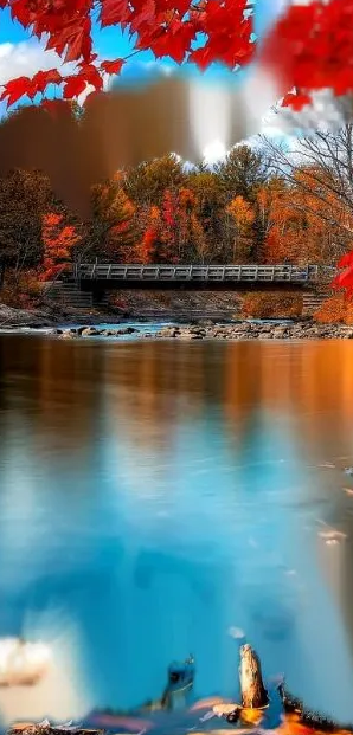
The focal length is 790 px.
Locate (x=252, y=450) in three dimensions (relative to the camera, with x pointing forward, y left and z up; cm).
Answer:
(733, -71, -76)

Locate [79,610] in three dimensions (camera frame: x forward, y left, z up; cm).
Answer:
(363, 44, -110)

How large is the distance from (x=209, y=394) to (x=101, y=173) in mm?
42863

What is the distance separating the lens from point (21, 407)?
10.1 m

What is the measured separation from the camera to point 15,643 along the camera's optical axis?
3.29 meters

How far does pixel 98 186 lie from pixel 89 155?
3.86m

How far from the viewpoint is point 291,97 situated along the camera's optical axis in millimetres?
3136

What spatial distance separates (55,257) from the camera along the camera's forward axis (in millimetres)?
44015

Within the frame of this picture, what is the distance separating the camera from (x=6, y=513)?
5.24m

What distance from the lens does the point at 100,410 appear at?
10.0m

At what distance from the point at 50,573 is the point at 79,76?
2661 millimetres

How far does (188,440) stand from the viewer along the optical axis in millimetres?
7863

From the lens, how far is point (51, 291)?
3991cm

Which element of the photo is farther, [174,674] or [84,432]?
[84,432]

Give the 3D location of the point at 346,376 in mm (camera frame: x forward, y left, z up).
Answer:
(13707, -2959, -163)

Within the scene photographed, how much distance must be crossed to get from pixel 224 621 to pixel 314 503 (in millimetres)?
1962

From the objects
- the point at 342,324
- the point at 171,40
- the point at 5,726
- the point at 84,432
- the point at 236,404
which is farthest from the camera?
the point at 342,324

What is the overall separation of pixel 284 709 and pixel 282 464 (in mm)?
3963

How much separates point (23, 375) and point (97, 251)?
38309 mm

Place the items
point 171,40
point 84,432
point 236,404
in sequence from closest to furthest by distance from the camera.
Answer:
point 171,40 → point 84,432 → point 236,404

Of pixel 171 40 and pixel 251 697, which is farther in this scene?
pixel 171 40

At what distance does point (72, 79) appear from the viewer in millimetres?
4229

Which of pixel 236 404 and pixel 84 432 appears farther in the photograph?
pixel 236 404
